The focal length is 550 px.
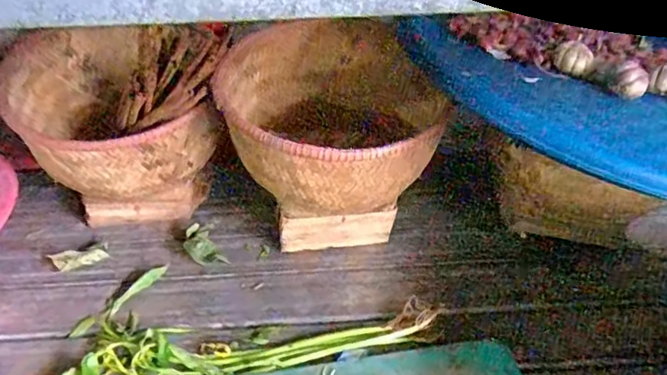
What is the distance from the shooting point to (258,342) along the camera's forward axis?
593 mm

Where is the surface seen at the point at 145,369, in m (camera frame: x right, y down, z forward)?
(-0.193, 0.187, 0.561)

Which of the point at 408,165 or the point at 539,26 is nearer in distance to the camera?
the point at 408,165

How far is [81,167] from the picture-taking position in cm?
61.4

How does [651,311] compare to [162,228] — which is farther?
[162,228]

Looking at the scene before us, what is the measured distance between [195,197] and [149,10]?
56.2cm

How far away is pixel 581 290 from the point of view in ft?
2.081

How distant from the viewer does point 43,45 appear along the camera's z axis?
73.7 cm

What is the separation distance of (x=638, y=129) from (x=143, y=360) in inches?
23.57

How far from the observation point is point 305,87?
76.8cm

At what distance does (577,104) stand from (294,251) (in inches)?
15.33

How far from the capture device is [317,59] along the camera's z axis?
0.757 metres

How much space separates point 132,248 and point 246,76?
0.277 metres

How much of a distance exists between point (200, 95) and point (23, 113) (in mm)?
262

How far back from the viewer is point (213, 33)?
0.606m

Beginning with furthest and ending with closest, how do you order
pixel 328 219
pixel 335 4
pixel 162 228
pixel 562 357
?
pixel 162 228
pixel 328 219
pixel 562 357
pixel 335 4

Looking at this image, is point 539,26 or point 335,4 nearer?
point 335,4

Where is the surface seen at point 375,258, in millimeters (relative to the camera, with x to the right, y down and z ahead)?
(54, 92, 706)

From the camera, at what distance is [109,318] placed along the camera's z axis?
0.625 metres

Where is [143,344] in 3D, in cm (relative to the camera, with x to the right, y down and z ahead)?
(-19.8, 16.4, 56.9)

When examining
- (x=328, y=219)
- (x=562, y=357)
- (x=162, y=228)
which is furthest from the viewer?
(x=162, y=228)

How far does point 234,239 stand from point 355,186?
0.240m

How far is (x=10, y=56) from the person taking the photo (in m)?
0.700
